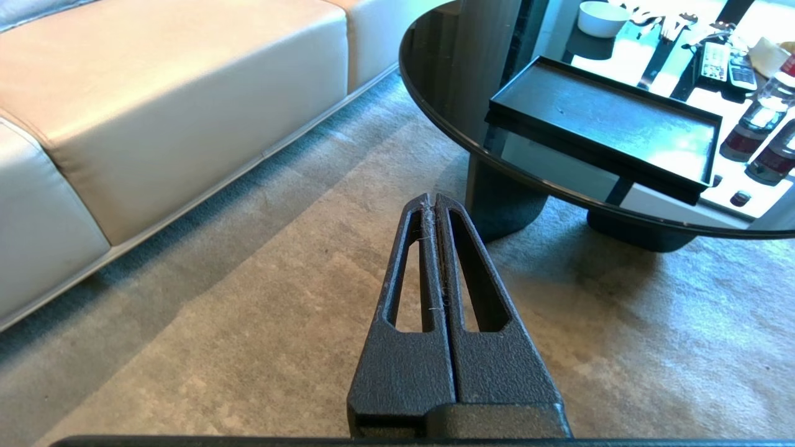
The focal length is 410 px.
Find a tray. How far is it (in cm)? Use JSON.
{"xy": [630, 131], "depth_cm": 69.1}
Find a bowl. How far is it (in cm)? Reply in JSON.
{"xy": [603, 17], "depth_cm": 101.7}
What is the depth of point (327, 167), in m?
1.26
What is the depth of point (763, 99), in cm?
77.8
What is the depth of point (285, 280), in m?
0.97
